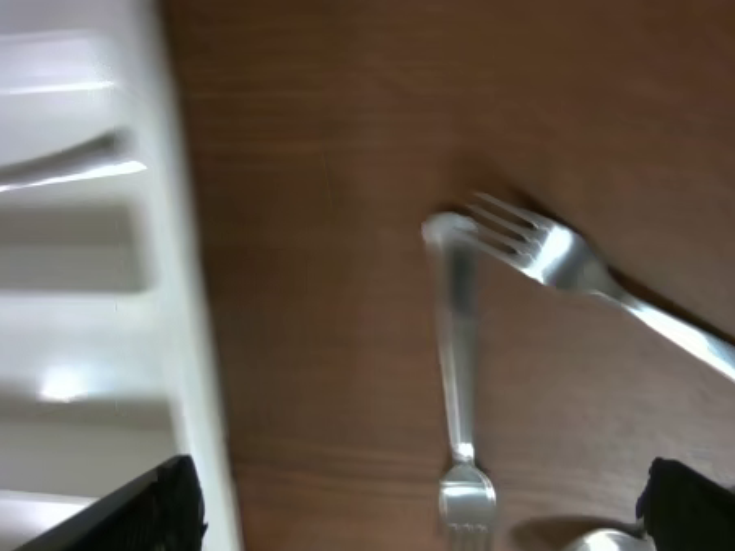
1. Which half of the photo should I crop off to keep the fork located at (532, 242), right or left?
left
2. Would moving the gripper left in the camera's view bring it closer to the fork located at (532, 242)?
no
